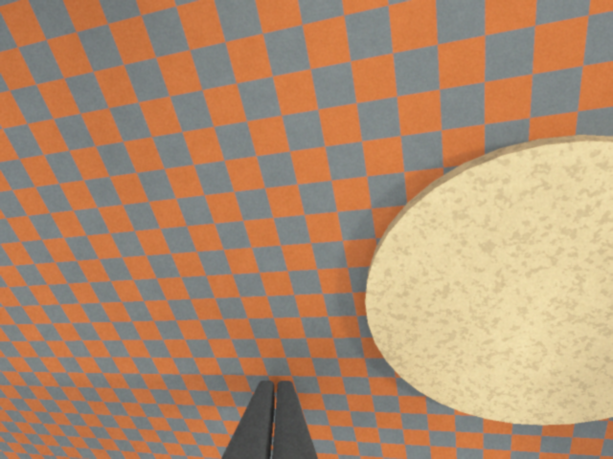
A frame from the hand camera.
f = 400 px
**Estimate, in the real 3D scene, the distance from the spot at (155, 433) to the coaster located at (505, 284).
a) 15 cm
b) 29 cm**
a) 15 cm

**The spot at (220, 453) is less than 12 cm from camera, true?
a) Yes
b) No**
b) No

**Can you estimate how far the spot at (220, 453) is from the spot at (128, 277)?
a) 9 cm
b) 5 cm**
a) 9 cm

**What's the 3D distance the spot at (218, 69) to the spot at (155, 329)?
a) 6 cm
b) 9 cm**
b) 9 cm

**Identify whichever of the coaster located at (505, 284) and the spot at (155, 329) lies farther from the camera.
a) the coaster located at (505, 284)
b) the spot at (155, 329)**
b) the spot at (155, 329)

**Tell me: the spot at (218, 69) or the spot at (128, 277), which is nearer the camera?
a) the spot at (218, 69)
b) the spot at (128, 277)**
a) the spot at (218, 69)

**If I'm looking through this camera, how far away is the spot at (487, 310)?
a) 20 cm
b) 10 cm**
b) 10 cm

